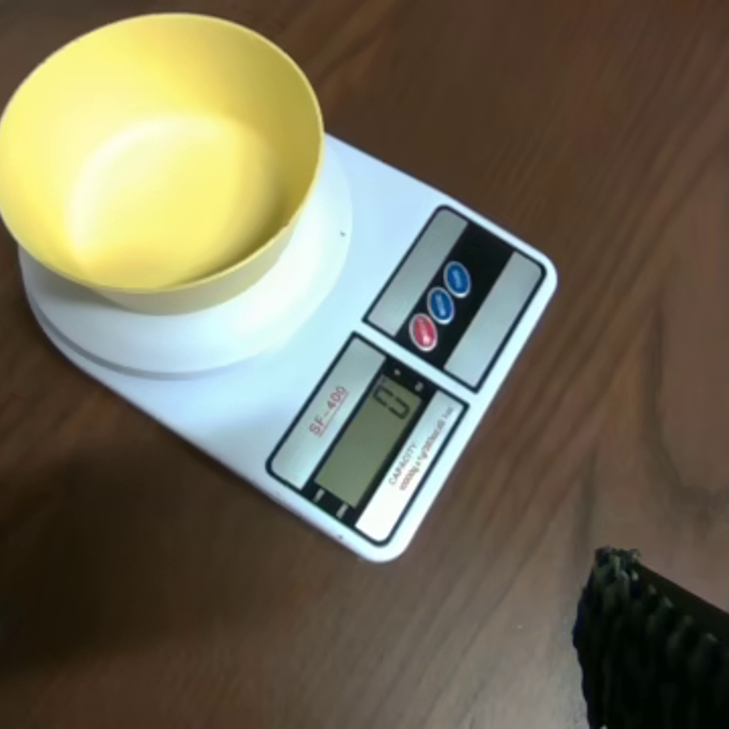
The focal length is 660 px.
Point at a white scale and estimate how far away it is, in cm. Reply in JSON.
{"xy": [322, 381], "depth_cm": 26.3}
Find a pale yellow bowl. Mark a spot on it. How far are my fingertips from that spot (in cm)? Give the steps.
Where the fingertips would meet: pixel (283, 597), depth ≈ 9.5 cm
Pale yellow bowl: pixel (156, 140), depth ≈ 27.8 cm
Forward = object depth - fingertip depth = 27.8 - 9.5 = 18.3 cm
Right of the fingertips ≈ -5.6 cm
Down from the fingertips ≈ -12.9 cm
Distance = √(forward² + right² + down²) = √(18.3² + (-5.6)² + (-12.9)²) = 23.1 cm
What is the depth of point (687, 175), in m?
0.316
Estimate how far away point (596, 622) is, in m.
0.098
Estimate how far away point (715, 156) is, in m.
0.319
